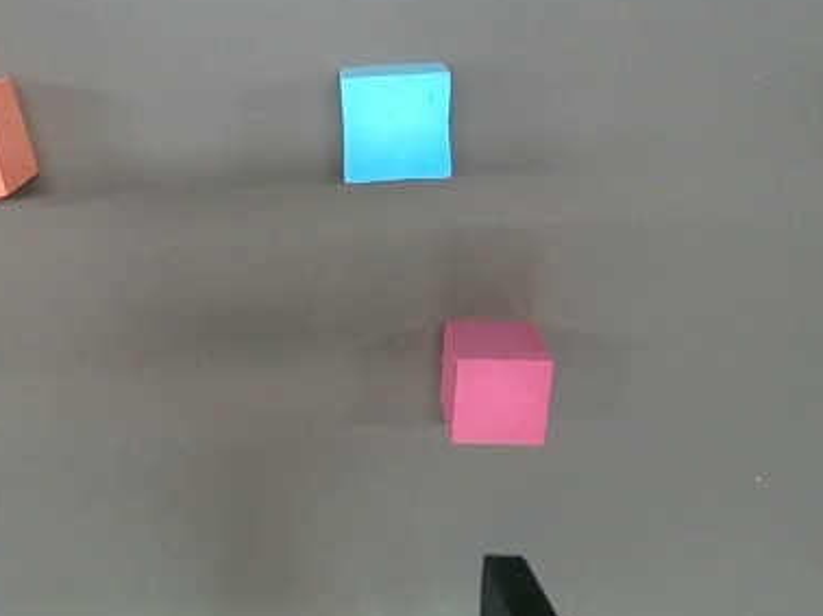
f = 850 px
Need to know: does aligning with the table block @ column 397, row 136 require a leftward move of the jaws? no
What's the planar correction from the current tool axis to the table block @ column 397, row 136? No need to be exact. 7 cm right / 10 cm up
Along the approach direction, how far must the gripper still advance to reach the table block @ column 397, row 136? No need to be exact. 31 cm
